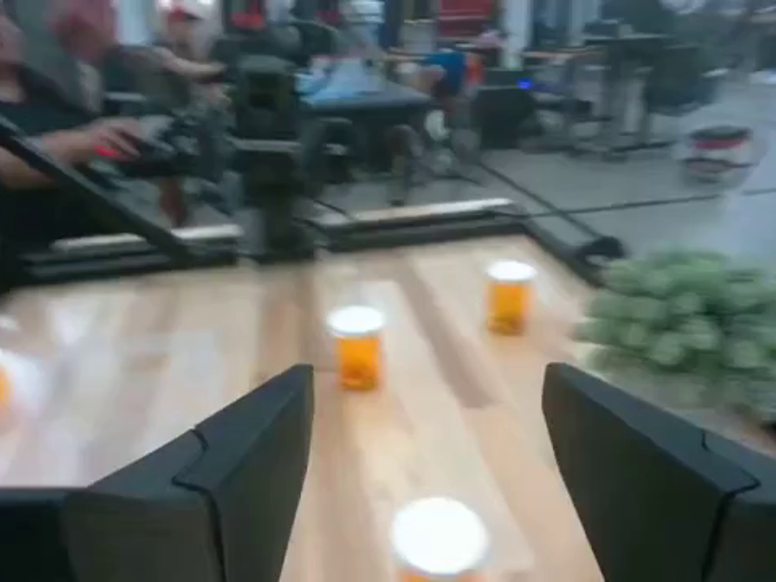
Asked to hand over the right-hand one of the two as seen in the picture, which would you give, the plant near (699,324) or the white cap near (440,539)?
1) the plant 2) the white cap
1)
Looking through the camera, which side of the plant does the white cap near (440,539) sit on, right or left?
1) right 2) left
2)
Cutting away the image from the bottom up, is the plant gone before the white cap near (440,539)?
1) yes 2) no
2)
